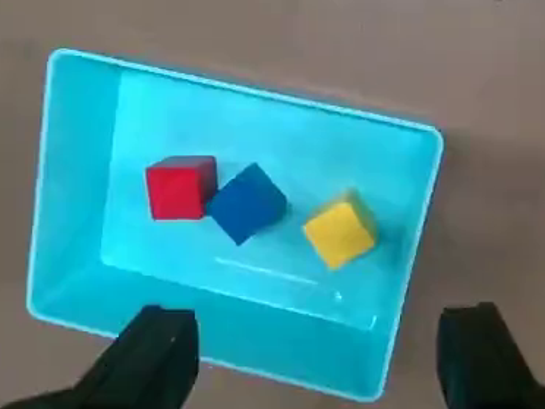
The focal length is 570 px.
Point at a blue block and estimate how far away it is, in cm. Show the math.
Location: (251, 204)
Endpoints: (221, 228), (272, 184)
Apparent span = √((272 - 221)² + (228 - 184)²) = 67 px
True span ≈ 6.2 cm
Distance = focal length × true span / apparent span = 570 × 6.2 / 67 = 52.7 cm
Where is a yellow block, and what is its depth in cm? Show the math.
Location: (342, 227)
Endpoints: (315, 249), (369, 213)
Apparent span = √((369 - 315)² + (249 - 213)²) = 65 px
True span ≈ 5.8 cm
Distance = focal length × true span / apparent span = 570 × 5.8 / 65 = 50.9 cm
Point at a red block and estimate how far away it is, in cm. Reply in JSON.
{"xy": [182, 182], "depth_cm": 50.5}
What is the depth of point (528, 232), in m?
0.53
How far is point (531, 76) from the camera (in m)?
0.51
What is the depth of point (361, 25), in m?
0.52
